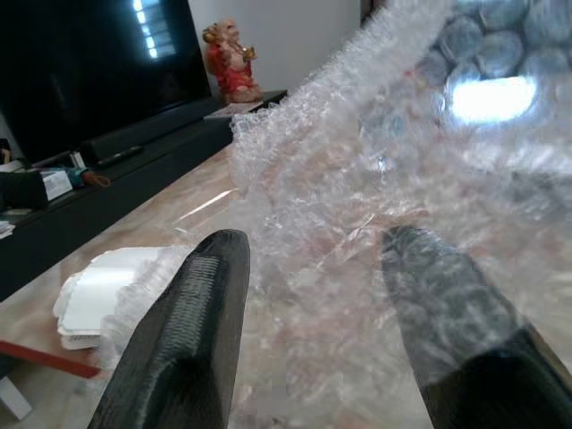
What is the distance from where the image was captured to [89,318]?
251mm

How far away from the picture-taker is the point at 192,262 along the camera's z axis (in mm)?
73

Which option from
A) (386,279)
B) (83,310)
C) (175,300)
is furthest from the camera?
(83,310)

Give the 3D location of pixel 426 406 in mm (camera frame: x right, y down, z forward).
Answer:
(30, 42, 79)

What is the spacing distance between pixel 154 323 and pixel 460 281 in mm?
56

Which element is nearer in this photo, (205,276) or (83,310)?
(205,276)

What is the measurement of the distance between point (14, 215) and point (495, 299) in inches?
45.90

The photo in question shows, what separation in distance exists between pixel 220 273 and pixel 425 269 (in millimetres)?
43

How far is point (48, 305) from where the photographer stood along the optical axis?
0.31 m

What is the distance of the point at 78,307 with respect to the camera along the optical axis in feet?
0.85

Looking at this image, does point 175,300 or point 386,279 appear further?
point 386,279

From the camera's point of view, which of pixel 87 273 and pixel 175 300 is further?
pixel 87 273

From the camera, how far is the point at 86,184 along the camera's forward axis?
1092mm

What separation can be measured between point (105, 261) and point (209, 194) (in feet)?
0.60

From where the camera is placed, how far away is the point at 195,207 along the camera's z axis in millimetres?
439

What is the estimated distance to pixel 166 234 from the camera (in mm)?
385

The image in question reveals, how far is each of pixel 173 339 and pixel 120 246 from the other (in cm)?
36.6

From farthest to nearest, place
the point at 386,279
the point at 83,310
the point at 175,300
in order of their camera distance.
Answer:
the point at 83,310
the point at 386,279
the point at 175,300

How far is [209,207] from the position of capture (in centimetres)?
40.7

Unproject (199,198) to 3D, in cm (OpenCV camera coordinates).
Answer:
(-11.1, -1.8, 46.1)

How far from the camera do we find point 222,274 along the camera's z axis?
0.229ft

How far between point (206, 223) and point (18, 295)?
0.606 feet

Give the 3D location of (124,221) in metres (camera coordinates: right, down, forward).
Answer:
(-0.199, 0.010, 0.446)
